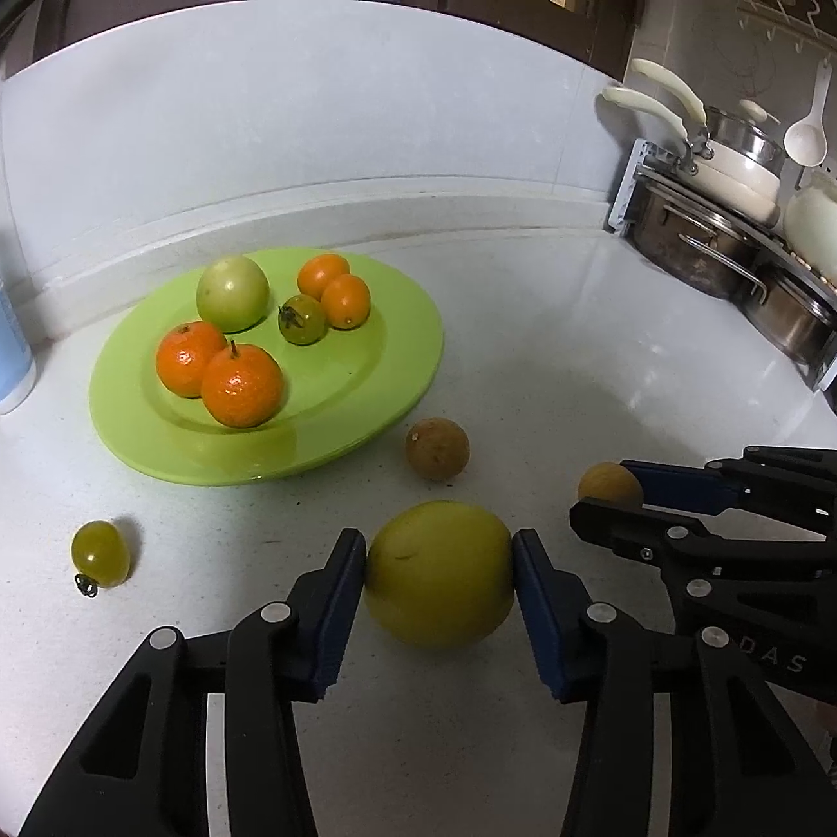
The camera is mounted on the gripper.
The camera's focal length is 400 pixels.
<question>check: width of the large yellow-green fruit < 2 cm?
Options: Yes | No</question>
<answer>No</answer>
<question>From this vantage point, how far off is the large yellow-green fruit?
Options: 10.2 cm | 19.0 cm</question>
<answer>10.2 cm</answer>
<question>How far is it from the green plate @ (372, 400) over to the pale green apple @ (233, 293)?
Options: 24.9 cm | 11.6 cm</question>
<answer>11.6 cm</answer>
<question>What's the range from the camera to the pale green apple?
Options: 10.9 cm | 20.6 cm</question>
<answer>20.6 cm</answer>
